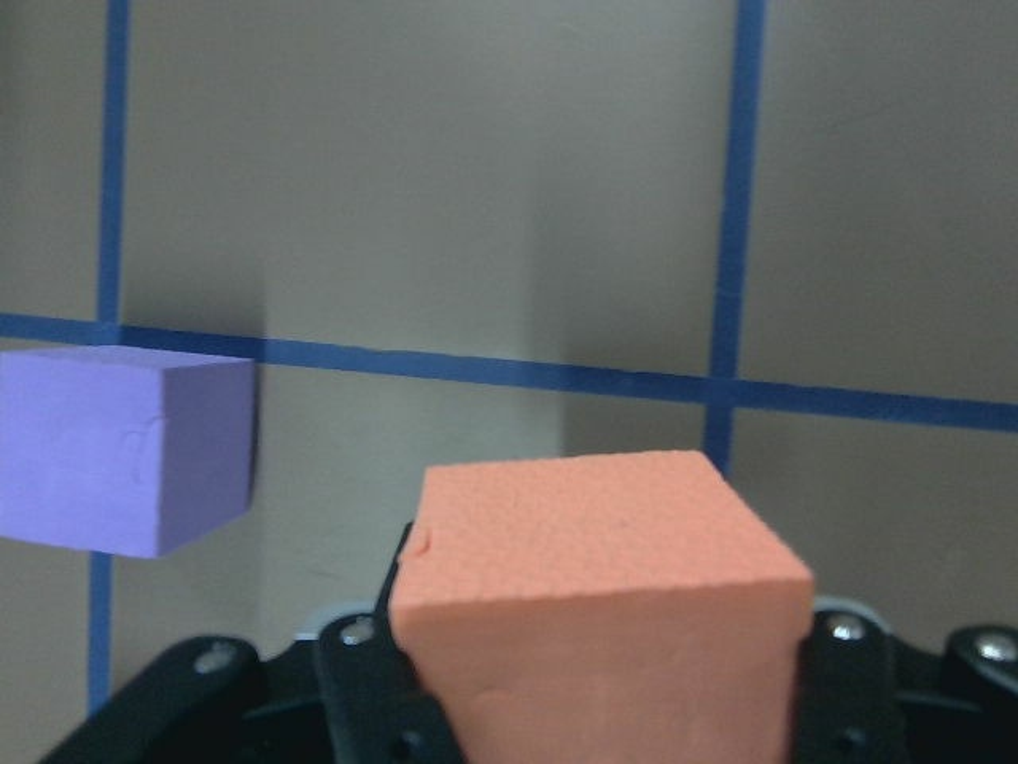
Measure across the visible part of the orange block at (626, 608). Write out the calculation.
Physical size ~ 6.2 cm
Endpoints: (390, 608), (812, 608)
Apparent size = 812 - 390 = 422 px
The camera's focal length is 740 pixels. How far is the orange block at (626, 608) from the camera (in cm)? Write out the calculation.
Distance from the camera = focal length * physical size / apparent size = 740 * 6.2 / 422 = 10.9 cm
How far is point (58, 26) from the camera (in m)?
0.310
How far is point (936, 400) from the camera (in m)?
0.259
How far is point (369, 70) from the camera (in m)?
0.290
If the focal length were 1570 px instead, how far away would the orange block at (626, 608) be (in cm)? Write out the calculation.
Distance from the camera = focal length * physical size / apparent size = 1570 * 6.2 / 422 = 23.1 cm
